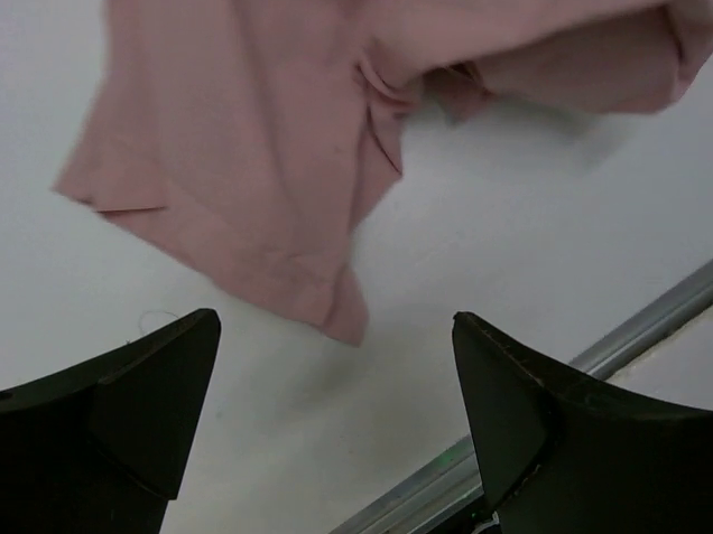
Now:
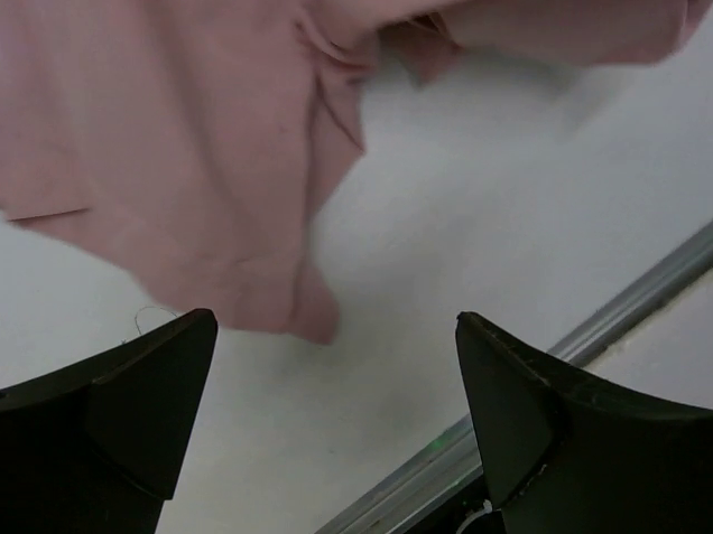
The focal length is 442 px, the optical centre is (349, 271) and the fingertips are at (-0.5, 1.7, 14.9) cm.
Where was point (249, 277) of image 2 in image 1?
[300, 271]
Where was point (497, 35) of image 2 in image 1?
[521, 84]
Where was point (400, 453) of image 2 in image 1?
[412, 465]
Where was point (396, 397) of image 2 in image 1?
[412, 406]
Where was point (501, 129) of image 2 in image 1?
[523, 165]
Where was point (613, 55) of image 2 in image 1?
[618, 105]
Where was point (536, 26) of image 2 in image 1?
[555, 78]
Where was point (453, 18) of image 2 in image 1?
[486, 68]
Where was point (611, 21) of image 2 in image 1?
[617, 77]
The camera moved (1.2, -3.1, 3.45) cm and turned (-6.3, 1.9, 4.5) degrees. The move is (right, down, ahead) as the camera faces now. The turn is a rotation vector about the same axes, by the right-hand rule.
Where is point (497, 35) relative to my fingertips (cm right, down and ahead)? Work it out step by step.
Match in image 1: (521, 84)
Lens distortion: small
With the camera's turn undone = (521, 84) rotated by (6.3, -1.9, -4.5) degrees = (496, 13)
Parallax in y = 13 - 35 = -22 px
Pixels from centre = 13 - 271 = -258 px
Depth = (focal length * move down - pixels from centre * move ahead) / parallax = (442 * (-3.1) - (-258) * 3.45) / (-22) = (-1370.2 - (-890.1)) / (-22) = -480.1 / (-22) = 21.8 cm
Right of the camera ≈ 7.4 cm
Down from the camera ≈ -11.8 cm
Offset = (right, down, depth) - fingertips = (7.4, -11.8, 21.8) - (-0.5, 1.7, 14.9) = (7.9, -13.5, 6.9) cm
Between the fingers? no
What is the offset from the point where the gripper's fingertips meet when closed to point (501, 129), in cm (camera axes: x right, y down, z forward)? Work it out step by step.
Match in image 1: (523, 165)
Lens distortion: small
With the camera's turn undone = (523, 165) rotated by (6.3, -1.9, -4.5) degrees = (501, 100)
Parallax in y = 100 - 129 = -29 px
Pixels from centre = 100 - 271 = -171 px
Depth = (focal length * move down - pixels from centre * move ahead) / parallax = (442 * (-3.1) - (-171) * 3.45) / (-29) = (-1370.2 - (-589.95)) / (-29) = -780.25 / (-29) = 26.9 cm
Right of the camera ≈ 9.4 cm
Down from the camera ≈ -8.8 cm
Offset = (right, down, depth) - fingertips = (9.4, -8.8, 26.9) - (-0.5, 1.7, 14.9) = (9.9, -10.5, 12.0) cm
Between the fingers? no
